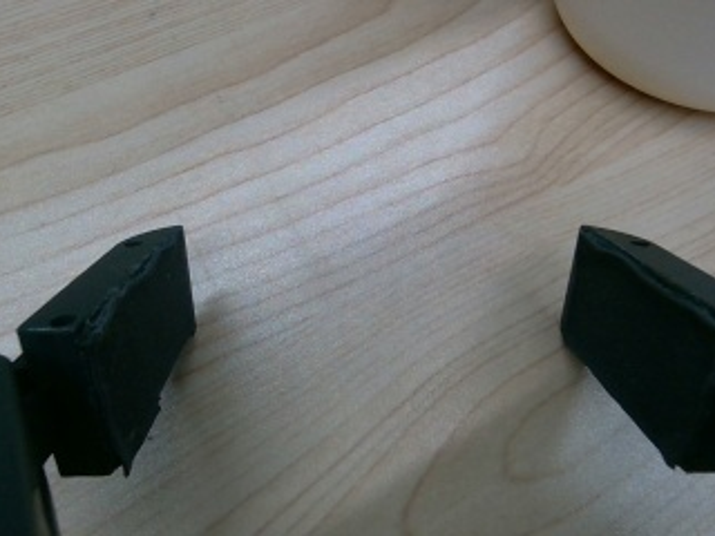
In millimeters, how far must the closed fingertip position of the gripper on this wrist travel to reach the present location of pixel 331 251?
8

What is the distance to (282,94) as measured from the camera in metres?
0.128

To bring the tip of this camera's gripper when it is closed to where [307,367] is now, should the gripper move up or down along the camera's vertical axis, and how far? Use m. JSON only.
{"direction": "down", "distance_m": 0.025}

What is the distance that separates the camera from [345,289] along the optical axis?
10.6 centimetres

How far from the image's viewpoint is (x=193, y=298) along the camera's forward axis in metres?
0.105

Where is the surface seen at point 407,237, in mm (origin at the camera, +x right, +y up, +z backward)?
(11, 7, -112)

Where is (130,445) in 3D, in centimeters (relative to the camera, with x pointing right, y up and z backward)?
(-3.3, -2.6, -6.9)

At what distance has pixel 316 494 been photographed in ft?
0.294

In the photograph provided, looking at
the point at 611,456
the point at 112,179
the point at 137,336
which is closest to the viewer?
the point at 137,336

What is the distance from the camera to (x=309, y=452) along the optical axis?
0.093 metres

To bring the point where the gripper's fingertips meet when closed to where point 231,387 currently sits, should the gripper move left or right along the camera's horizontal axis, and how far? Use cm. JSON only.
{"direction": "left", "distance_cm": 2.8}

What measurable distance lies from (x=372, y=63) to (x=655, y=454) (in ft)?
0.372

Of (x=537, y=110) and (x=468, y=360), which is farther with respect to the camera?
(x=537, y=110)

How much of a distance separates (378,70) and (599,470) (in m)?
0.108

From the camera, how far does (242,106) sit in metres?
0.126

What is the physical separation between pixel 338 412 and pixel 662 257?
6.3 cm

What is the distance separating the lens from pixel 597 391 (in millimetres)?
98

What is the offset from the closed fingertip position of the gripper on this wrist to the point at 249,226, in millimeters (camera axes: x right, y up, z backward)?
(-27, 5, -4)

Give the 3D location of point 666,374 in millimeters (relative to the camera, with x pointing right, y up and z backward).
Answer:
(45, -16, -71)

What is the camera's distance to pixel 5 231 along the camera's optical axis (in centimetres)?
10.9

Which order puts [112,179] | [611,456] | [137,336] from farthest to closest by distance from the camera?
[112,179] > [611,456] > [137,336]

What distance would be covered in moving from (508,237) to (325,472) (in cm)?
6.5

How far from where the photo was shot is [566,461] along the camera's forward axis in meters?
0.093

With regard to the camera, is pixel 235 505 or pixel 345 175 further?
pixel 345 175

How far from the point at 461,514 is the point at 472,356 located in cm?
3.0

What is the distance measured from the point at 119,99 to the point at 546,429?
129mm
